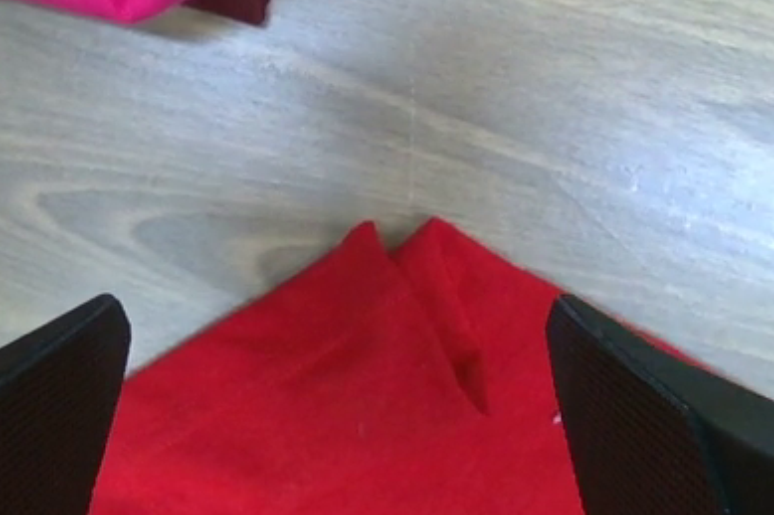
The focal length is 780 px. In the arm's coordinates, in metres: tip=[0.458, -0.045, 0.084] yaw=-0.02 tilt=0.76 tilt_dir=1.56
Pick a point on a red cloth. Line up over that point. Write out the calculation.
Red cloth: pixel (313, 514)
Where the gripper would land: (342, 262)
Offset right in the image: about -0.009 m
Offset up in the image: about -0.075 m
Image right, in the arm's axes = (cos(yaw), sin(yaw)) = (cos(-0.02), sin(-0.02)) = (1.000, -0.020)
Image up, in the arm's axes = (-sin(yaw), cos(yaw)) = (0.020, 1.000)
Move = offset right * image right + offset up * image up = -0.009 * (1.000, -0.020) + (-0.075) * (0.020, 1.000) = (-0.010, -0.075) m
Target = tip + move = (0.458, -0.045) + (-0.010, -0.075) = (0.448, -0.120) m
Distance to move = sqrt((-0.010)^2 + (-0.075)^2) = 0.076 m
Lined up before moving (within 0.02 m)? 0.076 >= 0.02, so no
